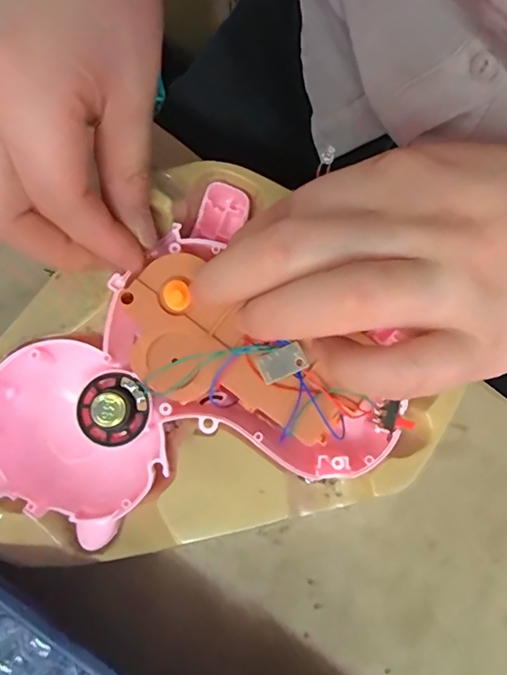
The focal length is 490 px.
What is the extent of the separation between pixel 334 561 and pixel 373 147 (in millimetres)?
211

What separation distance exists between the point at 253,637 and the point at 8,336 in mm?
165

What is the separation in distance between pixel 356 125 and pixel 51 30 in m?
0.173

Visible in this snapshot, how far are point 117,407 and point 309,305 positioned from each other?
3.88 inches

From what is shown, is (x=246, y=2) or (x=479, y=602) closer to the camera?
(x=479, y=602)

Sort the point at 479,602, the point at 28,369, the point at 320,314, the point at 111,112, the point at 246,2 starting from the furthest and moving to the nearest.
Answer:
the point at 246,2 → the point at 479,602 → the point at 28,369 → the point at 111,112 → the point at 320,314

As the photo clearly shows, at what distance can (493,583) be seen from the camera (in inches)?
8.58

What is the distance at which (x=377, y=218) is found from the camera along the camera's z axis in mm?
134

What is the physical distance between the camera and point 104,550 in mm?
200

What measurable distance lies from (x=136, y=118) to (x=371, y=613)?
0.224m

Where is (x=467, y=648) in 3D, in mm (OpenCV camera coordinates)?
(92, 134, 212)

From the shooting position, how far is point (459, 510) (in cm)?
22.6

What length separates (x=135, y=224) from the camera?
0.179 meters

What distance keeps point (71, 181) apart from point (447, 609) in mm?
228

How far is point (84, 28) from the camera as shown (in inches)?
5.72

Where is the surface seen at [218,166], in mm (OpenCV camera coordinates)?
(-16, -75, 217)

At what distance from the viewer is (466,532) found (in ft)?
0.731

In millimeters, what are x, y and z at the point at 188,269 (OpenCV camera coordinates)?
(-24, -25, 180)

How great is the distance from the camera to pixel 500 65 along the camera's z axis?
20.2cm

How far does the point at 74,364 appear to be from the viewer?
0.203 meters

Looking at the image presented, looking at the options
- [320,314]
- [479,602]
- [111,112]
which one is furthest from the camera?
[479,602]

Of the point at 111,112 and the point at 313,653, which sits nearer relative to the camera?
the point at 111,112

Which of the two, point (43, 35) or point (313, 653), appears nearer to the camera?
point (43, 35)
